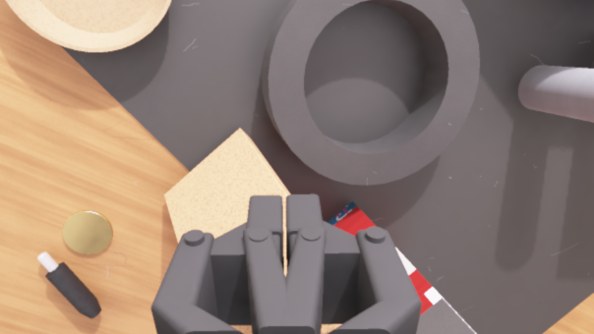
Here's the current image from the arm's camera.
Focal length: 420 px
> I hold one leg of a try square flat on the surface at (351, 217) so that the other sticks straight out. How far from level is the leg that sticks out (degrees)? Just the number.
0
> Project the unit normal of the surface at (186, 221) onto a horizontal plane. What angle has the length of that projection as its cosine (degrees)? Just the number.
20
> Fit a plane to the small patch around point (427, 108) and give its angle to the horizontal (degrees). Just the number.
90
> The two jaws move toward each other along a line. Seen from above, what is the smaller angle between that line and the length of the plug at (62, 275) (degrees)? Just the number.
61
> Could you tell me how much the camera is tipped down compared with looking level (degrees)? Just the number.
69
